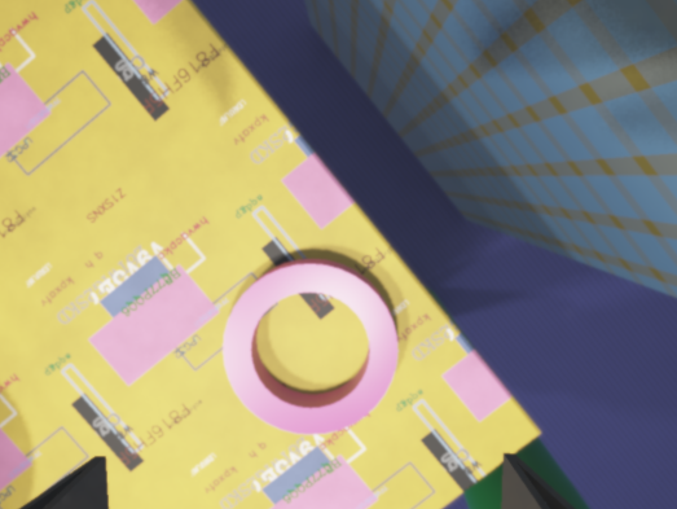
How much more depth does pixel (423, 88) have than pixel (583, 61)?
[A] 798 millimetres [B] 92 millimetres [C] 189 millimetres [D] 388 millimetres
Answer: D
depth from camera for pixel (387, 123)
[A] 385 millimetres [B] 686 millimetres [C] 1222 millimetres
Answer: C
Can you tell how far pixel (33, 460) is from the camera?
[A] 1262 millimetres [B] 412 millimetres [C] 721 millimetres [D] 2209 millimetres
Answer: B
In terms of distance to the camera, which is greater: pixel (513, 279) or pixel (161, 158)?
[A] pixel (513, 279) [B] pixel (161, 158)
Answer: A
